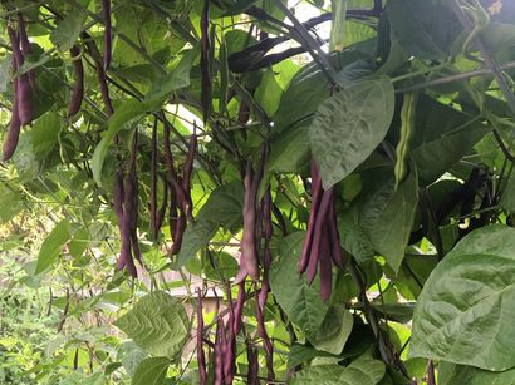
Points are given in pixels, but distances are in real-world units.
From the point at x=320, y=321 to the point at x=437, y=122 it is 10.0 inches.
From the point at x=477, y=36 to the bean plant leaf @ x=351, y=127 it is 5.6 inches.
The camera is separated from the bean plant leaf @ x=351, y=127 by 39.9 inches.
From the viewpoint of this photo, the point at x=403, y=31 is 40.5 inches away.
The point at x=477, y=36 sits 38.6 inches from the camera.
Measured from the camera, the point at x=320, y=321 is 46.7 inches away.
